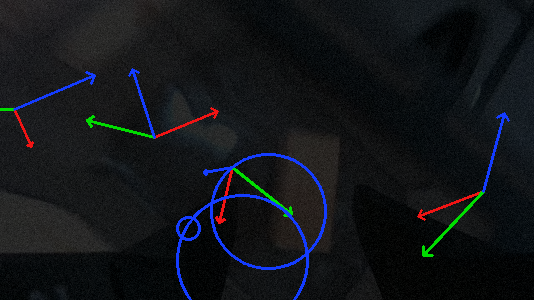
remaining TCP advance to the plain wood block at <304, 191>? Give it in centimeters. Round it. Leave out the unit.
3
